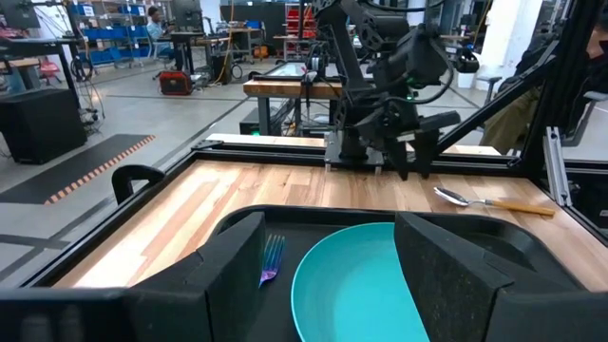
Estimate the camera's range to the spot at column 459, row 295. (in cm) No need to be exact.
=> 7 cm
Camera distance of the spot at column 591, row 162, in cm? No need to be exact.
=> 65 cm
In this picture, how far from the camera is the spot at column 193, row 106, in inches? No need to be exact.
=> 171 in
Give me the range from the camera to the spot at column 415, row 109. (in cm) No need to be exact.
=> 50 cm
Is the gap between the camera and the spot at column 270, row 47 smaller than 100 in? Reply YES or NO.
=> NO
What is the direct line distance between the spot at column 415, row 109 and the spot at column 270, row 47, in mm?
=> 5328 mm
